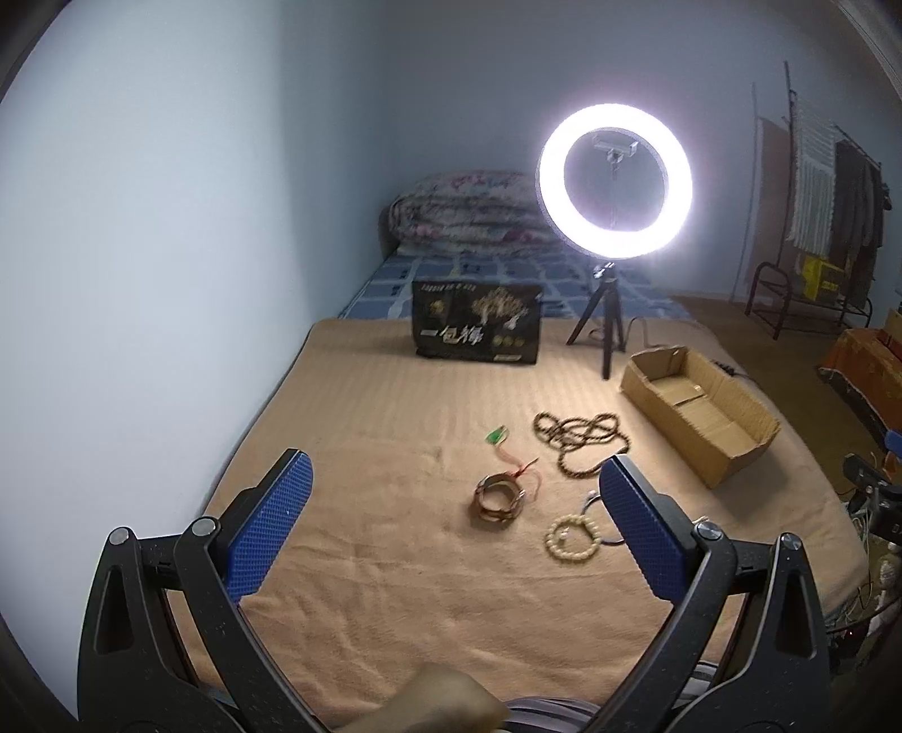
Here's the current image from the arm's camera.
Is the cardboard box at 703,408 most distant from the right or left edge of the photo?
Left
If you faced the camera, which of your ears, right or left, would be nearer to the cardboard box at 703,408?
Left
